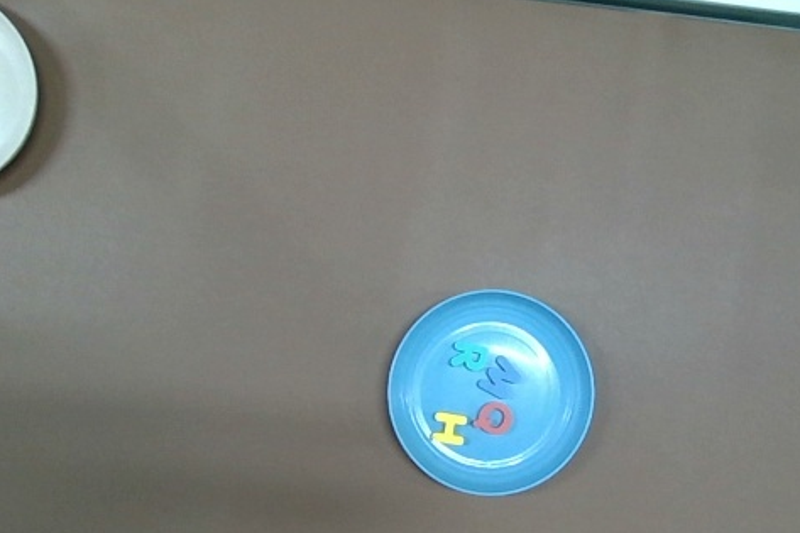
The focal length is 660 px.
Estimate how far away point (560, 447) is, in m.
0.636
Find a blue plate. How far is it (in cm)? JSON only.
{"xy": [493, 384], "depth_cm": 64.4}
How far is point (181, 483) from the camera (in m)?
0.647
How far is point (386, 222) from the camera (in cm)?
64.8
